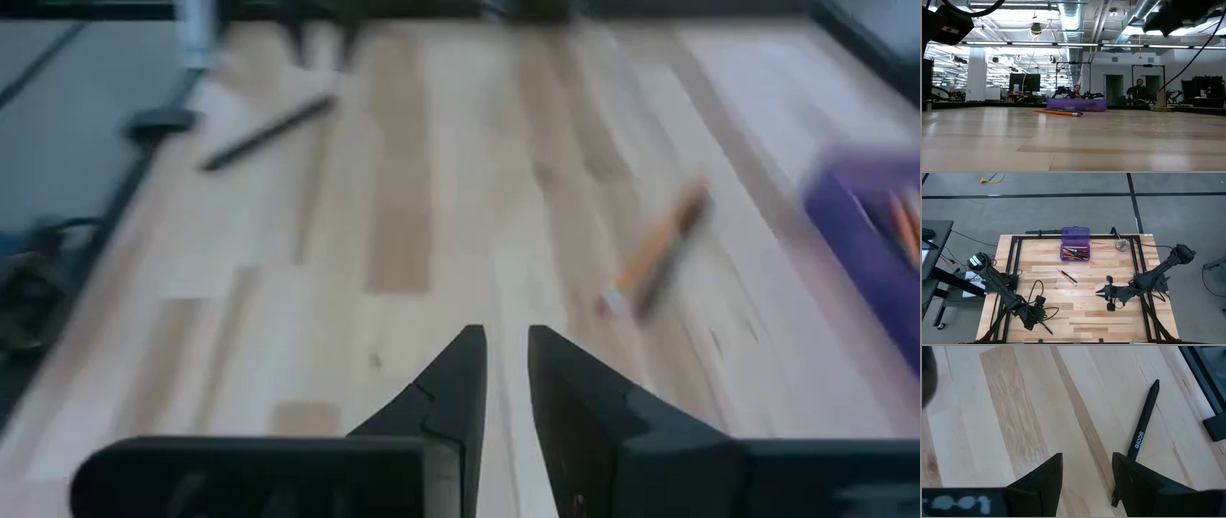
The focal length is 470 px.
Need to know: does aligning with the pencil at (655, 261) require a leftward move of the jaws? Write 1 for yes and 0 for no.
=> 0
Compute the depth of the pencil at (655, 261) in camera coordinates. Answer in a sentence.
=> I'd estimate 13.3 in.
